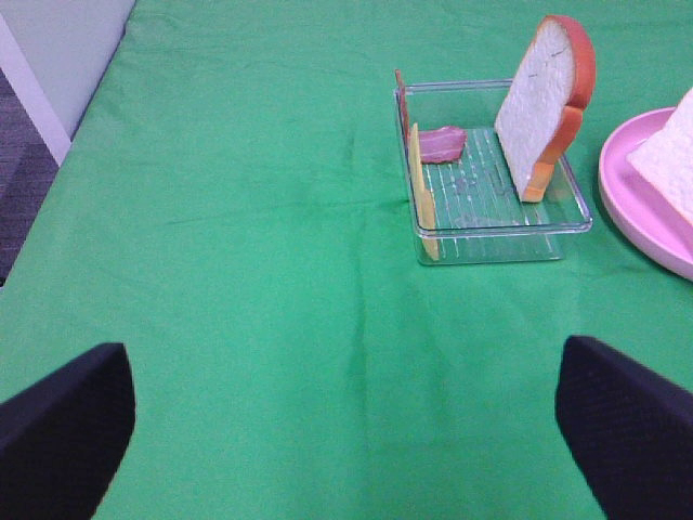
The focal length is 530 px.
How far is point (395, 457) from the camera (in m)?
0.344
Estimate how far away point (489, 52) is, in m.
0.638
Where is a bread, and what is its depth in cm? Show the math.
Pixel: (539, 114)
Opposite edges: (513, 178), (580, 24)
Apparent size = √((580 - 513)² + (178 - 24)²) = 168 px
Actual size ≈ 13.6 cm
Depth = focal length · actual size / apparent size = 530 · 13.6 / 168 = 42.9 cm
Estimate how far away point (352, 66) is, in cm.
62.6
